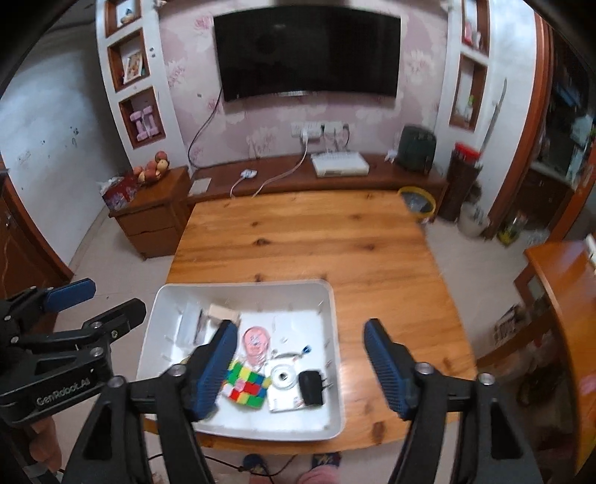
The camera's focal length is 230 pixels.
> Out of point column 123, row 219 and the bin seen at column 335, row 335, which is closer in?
the bin seen at column 335, row 335
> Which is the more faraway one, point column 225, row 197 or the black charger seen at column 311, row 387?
point column 225, row 197
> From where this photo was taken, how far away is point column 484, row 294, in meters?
1.091m
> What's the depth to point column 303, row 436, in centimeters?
24.0cm
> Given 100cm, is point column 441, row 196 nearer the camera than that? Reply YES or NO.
NO
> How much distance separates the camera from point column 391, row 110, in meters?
1.188m
